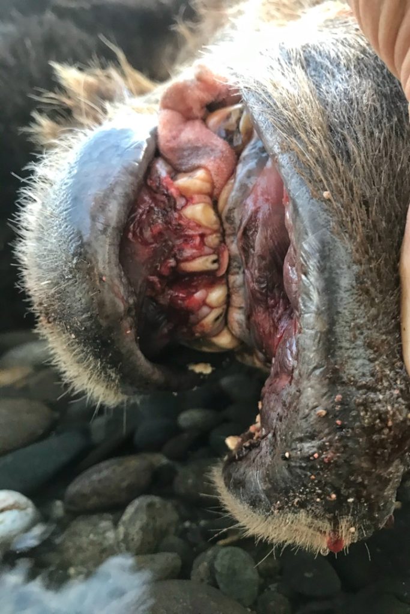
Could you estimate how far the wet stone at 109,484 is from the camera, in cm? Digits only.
69.5
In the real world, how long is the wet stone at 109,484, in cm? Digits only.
7.0
